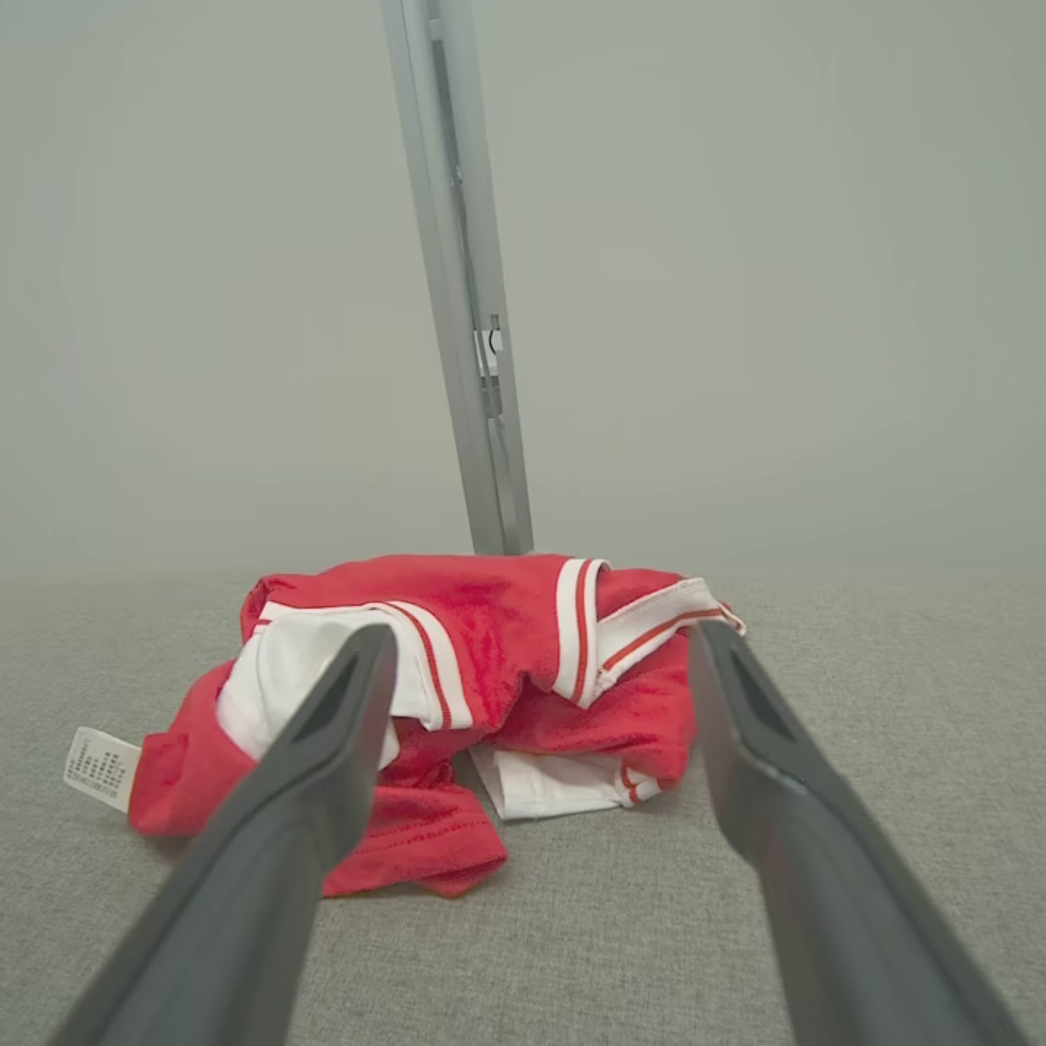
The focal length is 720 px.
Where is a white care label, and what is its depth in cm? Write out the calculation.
Position in the image: (103, 760)
Opposite edges: (68, 753), (132, 780)
Span in pixels = √((132 − 68)² + (780 − 753)²) = 69 px
Real span ≈ 2.7 cm
Distance from the camera = focal length × real span / span in pixels = 720 × 2.7 / 69 = 28.2 cm
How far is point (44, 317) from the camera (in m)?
0.82
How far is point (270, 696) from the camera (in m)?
0.23
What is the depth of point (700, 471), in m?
0.73
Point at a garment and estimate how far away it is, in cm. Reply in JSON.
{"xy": [542, 644], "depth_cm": 25.4}
